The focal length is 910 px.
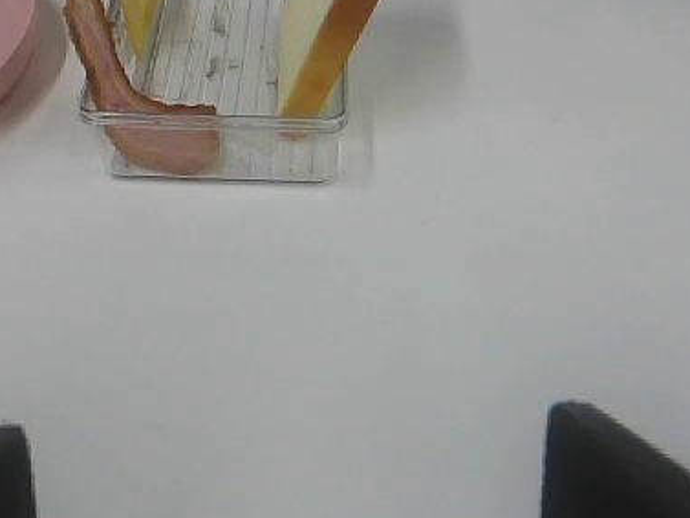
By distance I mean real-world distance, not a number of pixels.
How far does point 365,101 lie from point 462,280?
13.3cm

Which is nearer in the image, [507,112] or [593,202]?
[593,202]

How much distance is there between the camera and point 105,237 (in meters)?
0.449

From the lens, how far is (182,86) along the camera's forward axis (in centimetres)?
51.9

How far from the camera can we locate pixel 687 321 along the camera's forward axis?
0.431 metres

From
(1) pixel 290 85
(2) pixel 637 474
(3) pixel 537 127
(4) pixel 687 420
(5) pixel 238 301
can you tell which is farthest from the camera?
(3) pixel 537 127

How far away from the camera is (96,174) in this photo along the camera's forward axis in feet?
1.559

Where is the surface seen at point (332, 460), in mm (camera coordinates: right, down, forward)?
(-6, 83, 380)

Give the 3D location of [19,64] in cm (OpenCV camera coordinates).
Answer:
(-18.2, -10.8, 49.8)

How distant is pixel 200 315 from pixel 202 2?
23.9cm

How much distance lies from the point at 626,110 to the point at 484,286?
0.499 ft

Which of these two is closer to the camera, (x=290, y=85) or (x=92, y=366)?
(x=92, y=366)

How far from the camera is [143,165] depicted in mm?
470

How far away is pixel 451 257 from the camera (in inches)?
17.69

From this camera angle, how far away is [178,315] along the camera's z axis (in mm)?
422

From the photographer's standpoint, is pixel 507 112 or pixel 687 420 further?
pixel 507 112

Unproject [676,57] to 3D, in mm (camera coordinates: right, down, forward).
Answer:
(190, -117, 547)

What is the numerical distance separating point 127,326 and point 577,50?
0.312 meters

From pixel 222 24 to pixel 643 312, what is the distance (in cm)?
29.6

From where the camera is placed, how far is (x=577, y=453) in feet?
0.363

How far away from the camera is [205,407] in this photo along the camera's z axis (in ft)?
1.287

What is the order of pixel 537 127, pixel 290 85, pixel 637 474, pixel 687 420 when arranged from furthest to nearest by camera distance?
pixel 537 127 > pixel 290 85 > pixel 687 420 > pixel 637 474

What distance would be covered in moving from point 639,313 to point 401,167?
0.452ft
